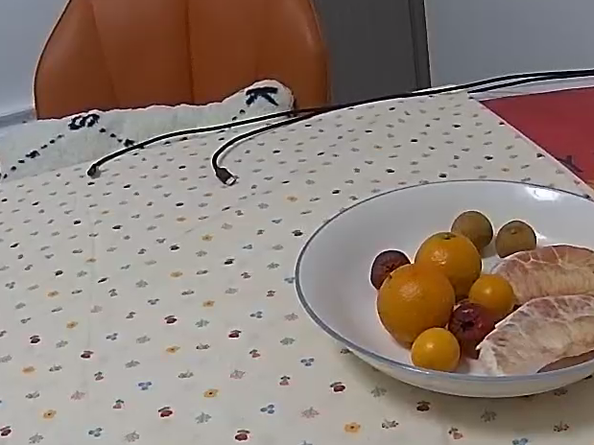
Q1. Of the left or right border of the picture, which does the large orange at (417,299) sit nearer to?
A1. Right

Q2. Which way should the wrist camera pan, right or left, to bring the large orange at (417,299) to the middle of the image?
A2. Right

